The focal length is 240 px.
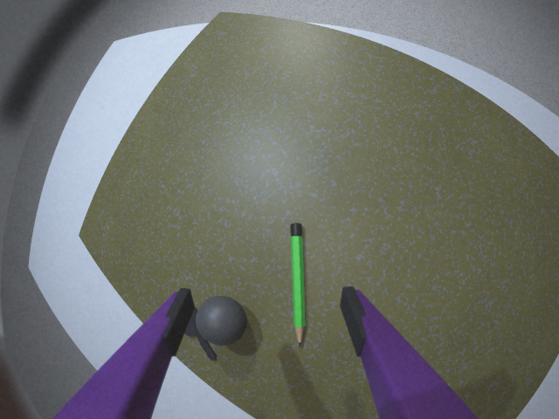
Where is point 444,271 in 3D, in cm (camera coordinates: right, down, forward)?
(12.7, 4.8, 15.3)

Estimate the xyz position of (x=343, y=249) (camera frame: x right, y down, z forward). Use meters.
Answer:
(0.048, 0.030, 0.176)

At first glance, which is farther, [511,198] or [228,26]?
[228,26]

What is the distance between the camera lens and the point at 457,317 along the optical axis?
0.470 feet

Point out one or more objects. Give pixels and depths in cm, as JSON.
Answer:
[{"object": "ball", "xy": [221, 320], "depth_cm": 15.2}, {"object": "pencil", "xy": [298, 279], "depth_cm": 17.3}, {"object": "key", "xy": [202, 341], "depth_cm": 18.8}]

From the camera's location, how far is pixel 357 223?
177 millimetres

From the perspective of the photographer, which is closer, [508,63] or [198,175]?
[198,175]

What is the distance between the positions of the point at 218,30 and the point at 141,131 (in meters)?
0.167

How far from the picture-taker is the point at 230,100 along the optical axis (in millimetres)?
225

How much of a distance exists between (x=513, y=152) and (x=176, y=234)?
0.332 metres

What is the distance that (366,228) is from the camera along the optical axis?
174mm

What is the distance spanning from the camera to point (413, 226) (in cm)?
16.5

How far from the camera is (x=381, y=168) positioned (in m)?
0.178

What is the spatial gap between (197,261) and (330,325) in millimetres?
125

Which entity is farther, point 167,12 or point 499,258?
point 167,12

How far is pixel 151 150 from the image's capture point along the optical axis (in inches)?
9.50

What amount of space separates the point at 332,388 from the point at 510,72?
174.3 centimetres

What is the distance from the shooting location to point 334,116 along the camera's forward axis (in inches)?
7.68
